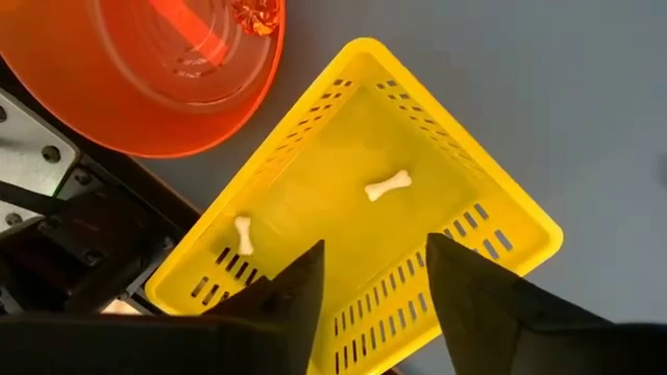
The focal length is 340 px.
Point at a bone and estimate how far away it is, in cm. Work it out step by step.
Pixel: (399, 181)
Endpoints: (368, 194), (409, 176)
Span in pixels = √((409 - 368)² + (194 - 176)²) = 45 px
Physical span ≈ 2.3 cm
Distance from the camera = focal length · physical span / span in pixels = 340 · 2.3 / 45 = 17.4 cm
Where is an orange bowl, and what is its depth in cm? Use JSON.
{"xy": [151, 81], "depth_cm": 17.1}
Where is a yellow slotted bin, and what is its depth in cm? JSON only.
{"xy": [367, 128], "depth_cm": 17.3}
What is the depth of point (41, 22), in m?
0.142
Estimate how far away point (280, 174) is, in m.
0.185
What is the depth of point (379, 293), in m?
0.193
